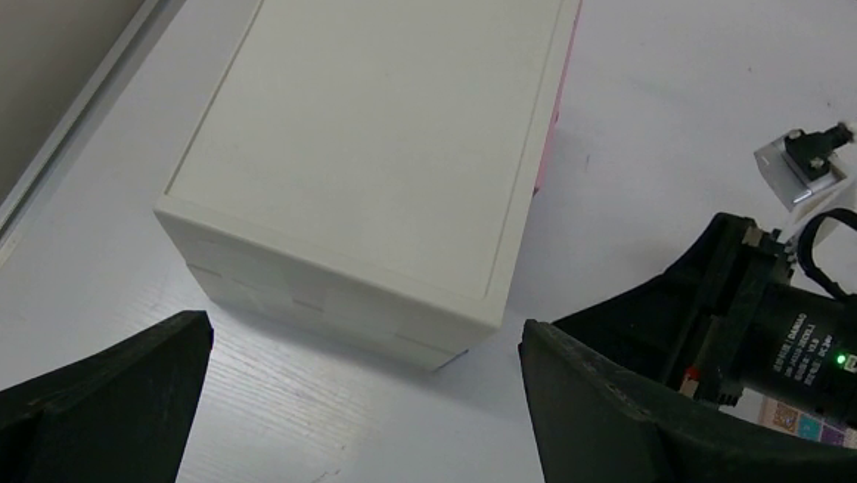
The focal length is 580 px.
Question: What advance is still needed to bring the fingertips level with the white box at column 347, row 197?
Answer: 0.118 m

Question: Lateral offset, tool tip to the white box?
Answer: Left: 0.013 m

